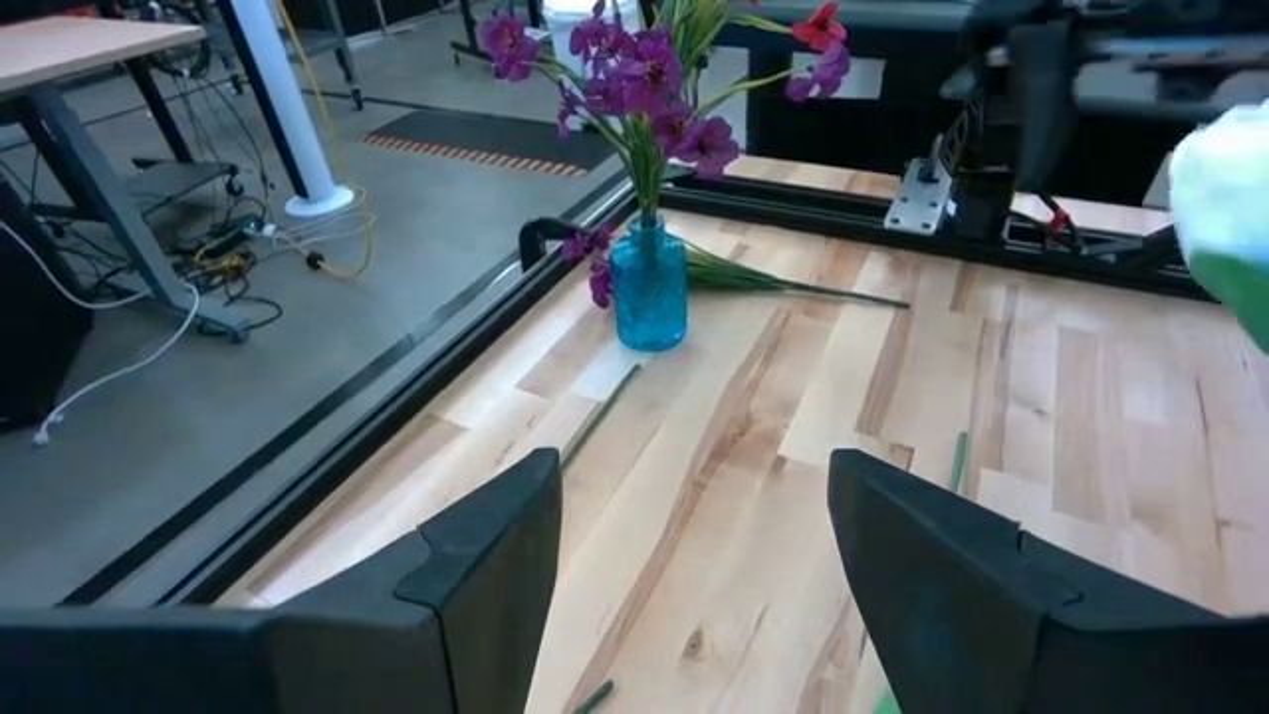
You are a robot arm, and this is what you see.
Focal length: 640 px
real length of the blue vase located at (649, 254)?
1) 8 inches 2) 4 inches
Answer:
2) 4 inches
